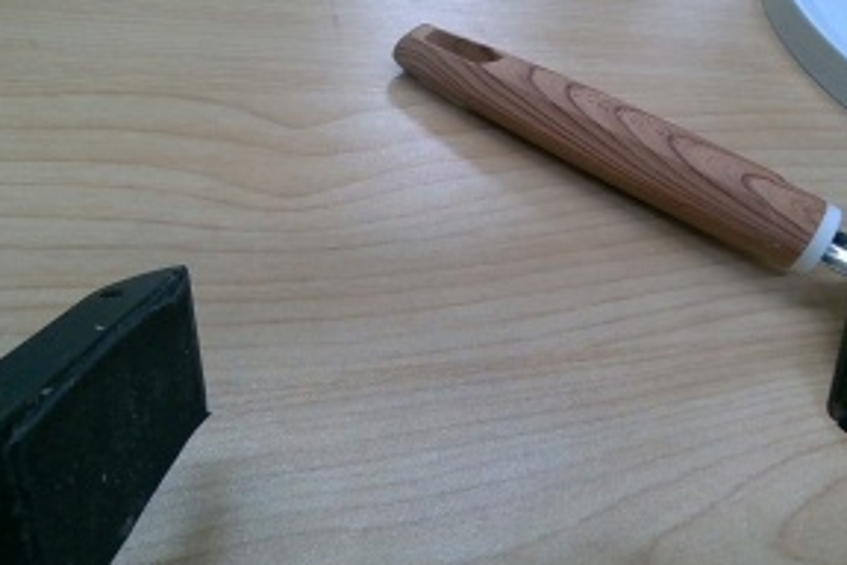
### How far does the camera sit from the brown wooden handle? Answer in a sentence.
Seen from the camera, the brown wooden handle lies at a depth of 0.154 m.

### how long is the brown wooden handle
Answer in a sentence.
Tip to tip, the brown wooden handle measures about 0.120 m.

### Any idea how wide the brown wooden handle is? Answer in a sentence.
The real width of the brown wooden handle is roughly 0.019 m.

